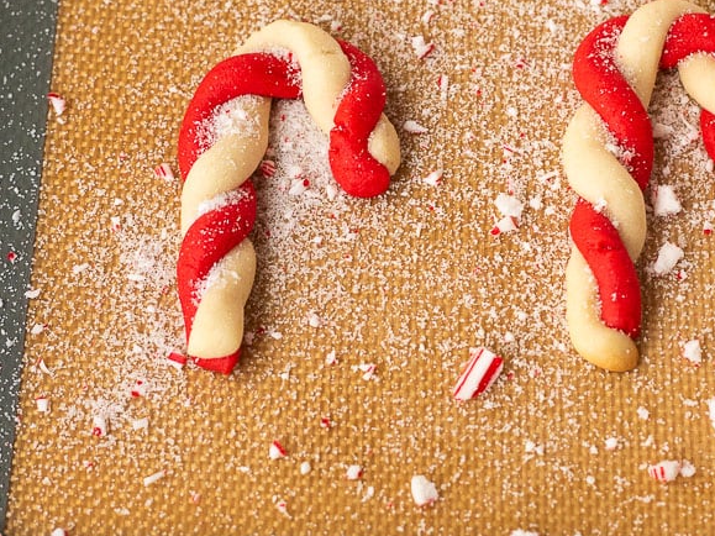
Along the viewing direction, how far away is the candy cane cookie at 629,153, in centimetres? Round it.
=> 32 centimetres from the camera.
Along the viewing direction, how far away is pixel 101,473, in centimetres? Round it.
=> 31 centimetres from the camera.
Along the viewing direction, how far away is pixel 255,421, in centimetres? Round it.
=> 31 centimetres from the camera.
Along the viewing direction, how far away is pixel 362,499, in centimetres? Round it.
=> 31 centimetres from the camera.
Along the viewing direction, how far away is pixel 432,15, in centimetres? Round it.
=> 33 centimetres from the camera.
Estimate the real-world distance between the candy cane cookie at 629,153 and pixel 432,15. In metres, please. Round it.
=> About 0.05 metres apart.
